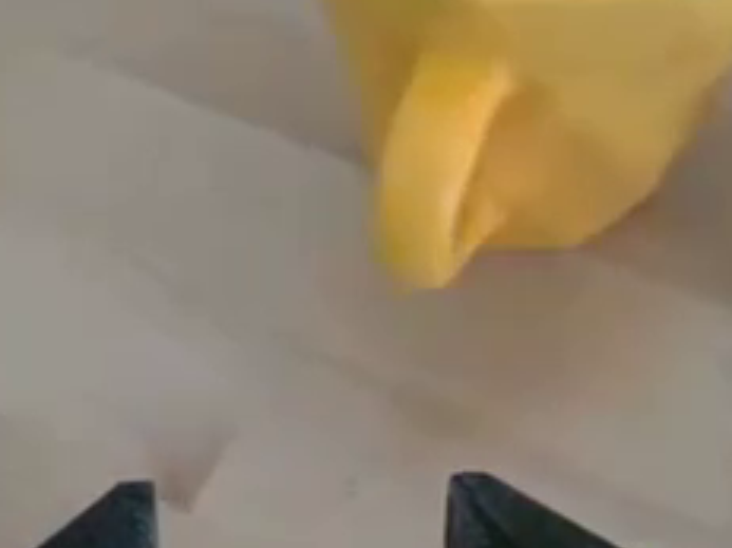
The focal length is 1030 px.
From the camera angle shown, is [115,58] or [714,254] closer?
[714,254]

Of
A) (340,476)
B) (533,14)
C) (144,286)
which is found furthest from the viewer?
(144,286)

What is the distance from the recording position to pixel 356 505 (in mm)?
222

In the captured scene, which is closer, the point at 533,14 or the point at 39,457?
the point at 533,14

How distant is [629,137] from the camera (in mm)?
204

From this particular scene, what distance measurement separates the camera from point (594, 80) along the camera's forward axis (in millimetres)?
183

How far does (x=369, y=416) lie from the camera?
0.757 feet

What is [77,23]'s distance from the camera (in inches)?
11.31

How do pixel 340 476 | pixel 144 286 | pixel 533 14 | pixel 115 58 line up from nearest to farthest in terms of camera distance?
pixel 533 14
pixel 340 476
pixel 144 286
pixel 115 58

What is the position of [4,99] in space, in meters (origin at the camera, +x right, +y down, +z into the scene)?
(-0.101, -0.049, 0.278)

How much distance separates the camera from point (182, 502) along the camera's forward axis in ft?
0.739

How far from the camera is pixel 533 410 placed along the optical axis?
0.750 feet

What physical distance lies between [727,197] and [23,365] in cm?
16.8

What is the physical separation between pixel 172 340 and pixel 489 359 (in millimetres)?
74

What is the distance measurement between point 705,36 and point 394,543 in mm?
114

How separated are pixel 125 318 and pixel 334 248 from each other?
0.053m

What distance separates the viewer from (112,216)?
0.259 meters

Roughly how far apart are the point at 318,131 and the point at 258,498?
3.74 inches

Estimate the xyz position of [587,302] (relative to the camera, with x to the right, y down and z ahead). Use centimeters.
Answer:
(4.8, 0.7, 23.9)

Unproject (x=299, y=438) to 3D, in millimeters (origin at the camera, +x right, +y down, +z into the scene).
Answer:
(-15, 37, 230)

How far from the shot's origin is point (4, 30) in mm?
289

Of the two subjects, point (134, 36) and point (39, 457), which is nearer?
point (39, 457)

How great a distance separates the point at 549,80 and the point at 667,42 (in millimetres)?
19
